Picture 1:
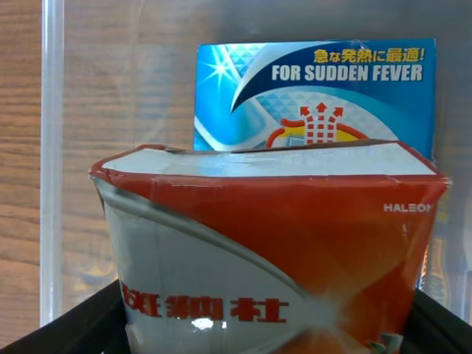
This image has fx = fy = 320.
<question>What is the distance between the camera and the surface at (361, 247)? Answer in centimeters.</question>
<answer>6.0 cm</answer>
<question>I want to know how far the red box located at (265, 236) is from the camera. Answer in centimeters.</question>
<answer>6.2 cm</answer>
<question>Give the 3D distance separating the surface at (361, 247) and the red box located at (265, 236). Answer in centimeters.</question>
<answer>1.9 cm</answer>
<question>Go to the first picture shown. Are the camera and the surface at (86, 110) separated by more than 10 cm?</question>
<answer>yes</answer>
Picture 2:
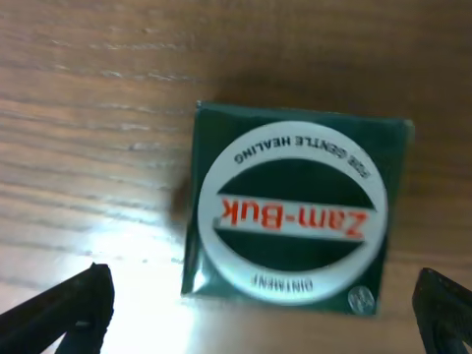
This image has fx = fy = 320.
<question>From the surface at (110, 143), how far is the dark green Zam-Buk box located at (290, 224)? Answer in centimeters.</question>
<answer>7.3 cm</answer>
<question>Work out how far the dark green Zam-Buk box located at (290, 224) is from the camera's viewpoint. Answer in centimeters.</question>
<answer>9.2 cm</answer>
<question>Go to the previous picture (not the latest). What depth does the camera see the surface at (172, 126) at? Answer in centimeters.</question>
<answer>18.4 cm</answer>
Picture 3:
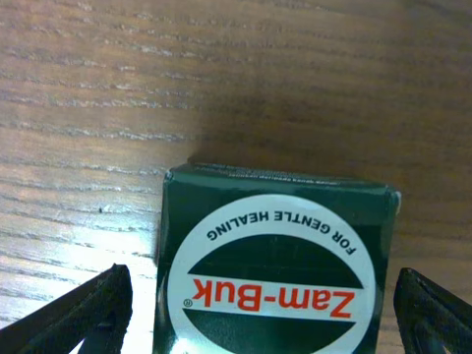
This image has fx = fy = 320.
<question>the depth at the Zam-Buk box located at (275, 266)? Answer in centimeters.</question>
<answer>8.2 cm</answer>
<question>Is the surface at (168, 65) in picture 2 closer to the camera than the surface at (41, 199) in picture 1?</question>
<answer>yes</answer>
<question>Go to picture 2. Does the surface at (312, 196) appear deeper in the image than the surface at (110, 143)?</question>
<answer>no</answer>
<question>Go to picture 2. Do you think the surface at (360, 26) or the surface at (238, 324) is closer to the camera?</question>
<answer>the surface at (360, 26)</answer>
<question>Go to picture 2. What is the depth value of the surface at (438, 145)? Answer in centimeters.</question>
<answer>11.1 cm</answer>
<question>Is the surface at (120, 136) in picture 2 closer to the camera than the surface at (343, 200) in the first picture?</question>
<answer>no</answer>
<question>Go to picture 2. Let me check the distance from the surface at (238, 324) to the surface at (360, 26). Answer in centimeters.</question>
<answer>12.2 cm</answer>
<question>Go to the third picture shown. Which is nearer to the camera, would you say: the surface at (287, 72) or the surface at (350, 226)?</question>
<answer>the surface at (350, 226)</answer>
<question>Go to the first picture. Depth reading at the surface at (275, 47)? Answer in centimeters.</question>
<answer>13.9 cm</answer>
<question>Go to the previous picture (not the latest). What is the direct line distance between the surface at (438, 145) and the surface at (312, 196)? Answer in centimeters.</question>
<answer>5.9 cm</answer>
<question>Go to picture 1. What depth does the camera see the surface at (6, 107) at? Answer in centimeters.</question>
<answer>20.8 cm</answer>
